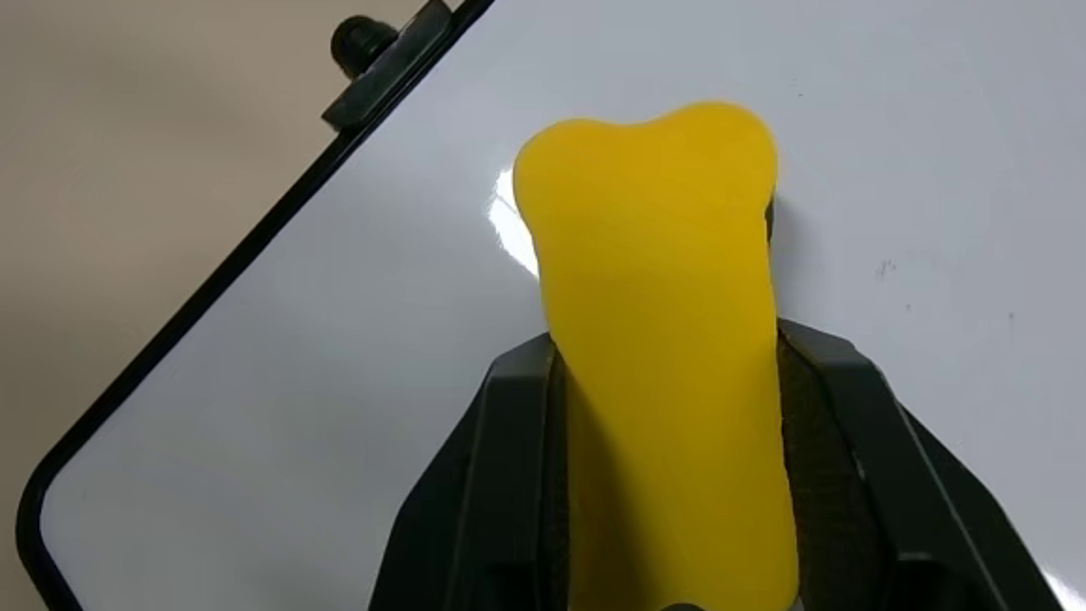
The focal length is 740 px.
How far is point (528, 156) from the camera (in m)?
0.104
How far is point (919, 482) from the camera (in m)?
0.067
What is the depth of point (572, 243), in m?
0.097
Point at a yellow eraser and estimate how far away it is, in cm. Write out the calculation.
Location: (641, 213)
Edges: (642, 122), (668, 604)
Apparent size = sqrt((668 - 642)**2 + (604 - 122)**2) = 483 px
Actual size ~ 6.2 cm
Distance = focal length * actual size / apparent size = 740 * 6.2 / 483 = 9.5 cm
